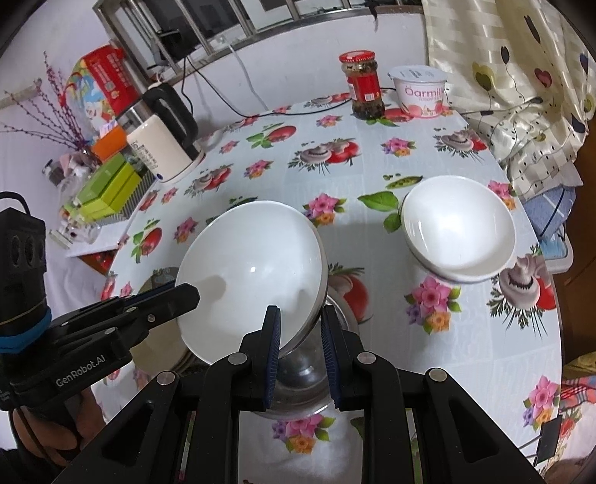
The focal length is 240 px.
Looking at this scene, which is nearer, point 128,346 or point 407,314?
point 128,346

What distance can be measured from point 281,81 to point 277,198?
0.473 meters

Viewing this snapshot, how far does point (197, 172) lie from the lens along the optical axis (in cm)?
50.3

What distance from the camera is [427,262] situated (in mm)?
161

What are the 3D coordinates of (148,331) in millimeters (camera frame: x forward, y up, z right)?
(115, -53, -91)

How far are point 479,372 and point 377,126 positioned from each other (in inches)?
16.00

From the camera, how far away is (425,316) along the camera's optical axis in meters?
0.188

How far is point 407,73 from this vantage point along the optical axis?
0.325 m

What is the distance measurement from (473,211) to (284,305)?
20.0 cm

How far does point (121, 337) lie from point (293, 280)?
4.53 inches

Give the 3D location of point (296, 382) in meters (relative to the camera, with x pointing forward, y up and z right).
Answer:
(0.193, -0.130, -0.002)

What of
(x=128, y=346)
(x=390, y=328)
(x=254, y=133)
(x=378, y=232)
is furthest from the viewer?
(x=254, y=133)

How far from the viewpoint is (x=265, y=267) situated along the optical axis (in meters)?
0.175

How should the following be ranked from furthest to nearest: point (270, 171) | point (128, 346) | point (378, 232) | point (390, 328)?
point (270, 171) → point (378, 232) → point (390, 328) → point (128, 346)

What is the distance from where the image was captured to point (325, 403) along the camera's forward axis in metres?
0.144

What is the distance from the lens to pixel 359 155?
344mm

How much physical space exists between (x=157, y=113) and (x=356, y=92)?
42.3 centimetres

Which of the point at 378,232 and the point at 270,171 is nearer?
the point at 378,232

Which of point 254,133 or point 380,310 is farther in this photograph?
point 254,133

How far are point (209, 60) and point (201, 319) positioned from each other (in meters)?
0.749

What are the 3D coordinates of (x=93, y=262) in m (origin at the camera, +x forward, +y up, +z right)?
(0.866, -0.093, -1.036)

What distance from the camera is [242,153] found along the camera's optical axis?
473mm

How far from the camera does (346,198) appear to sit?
0.987ft
